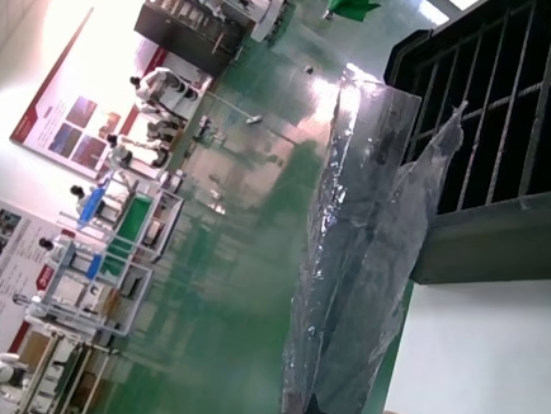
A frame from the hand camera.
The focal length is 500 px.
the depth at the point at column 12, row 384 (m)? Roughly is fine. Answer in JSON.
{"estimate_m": 6.03}
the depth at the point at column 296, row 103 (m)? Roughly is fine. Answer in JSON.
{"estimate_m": 4.48}
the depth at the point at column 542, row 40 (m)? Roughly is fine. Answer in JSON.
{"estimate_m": 0.54}
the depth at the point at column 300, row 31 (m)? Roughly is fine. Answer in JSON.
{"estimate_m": 5.54}
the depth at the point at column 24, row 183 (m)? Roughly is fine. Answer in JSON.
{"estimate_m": 7.09}
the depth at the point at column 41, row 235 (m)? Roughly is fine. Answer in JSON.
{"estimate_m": 6.99}
